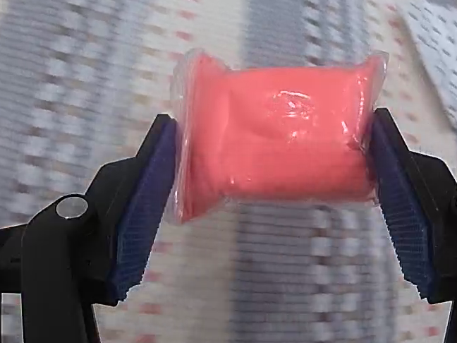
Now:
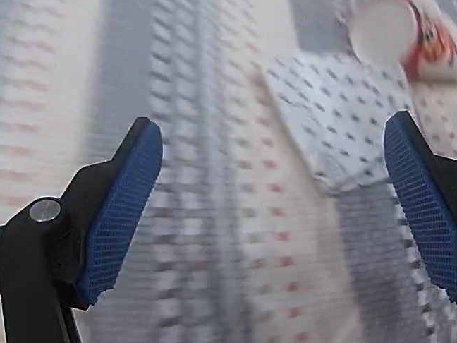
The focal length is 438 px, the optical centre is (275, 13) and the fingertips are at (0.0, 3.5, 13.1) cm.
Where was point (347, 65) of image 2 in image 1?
out of view
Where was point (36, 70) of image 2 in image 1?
out of view
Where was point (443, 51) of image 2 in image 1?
out of view
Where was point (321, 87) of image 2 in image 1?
[448, 35]
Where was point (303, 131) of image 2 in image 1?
[436, 70]
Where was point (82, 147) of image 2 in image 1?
[240, 59]
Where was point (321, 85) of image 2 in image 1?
[448, 33]
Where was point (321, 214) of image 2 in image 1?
[446, 146]
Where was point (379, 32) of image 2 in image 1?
out of view
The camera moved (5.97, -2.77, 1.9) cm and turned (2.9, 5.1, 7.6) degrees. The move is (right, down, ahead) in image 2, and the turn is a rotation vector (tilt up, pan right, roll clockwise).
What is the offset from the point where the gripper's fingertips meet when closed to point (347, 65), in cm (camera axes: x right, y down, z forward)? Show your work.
In image 1: out of view, so can't triangulate
Depth ≈ 25.8 cm
Right of the camera = (x - centre x) · depth / focal length = (347 - 275) · 25.8 / 438 = 4.2 cm
Down from the camera = (y - centre y) · depth / focal length = (65 - 13) · 25.8 / 438 = 3.1 cm
From the fingertips = (right, down, depth) - fingertips = (4.2, 3.1, 25.8) - (0.0, 3.5, 13.1) = (4.2, -0.4, 12.7) cm
Between the fingers? no
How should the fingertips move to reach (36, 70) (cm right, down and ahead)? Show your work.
In image 1: out of view, so can't triangulate
Depth ≈ 20.2 cm
Right of the camera ≈ -12.5 cm
Down from the camera ≈ 2.9 cm
From the fingertips = (right, down, depth) - fingertips = (-12.5, 2.9, 20.2) - (0.0, 3.5, 13.1) = (-12.5, -0.6, 7.1) cm
Between the fingers? no
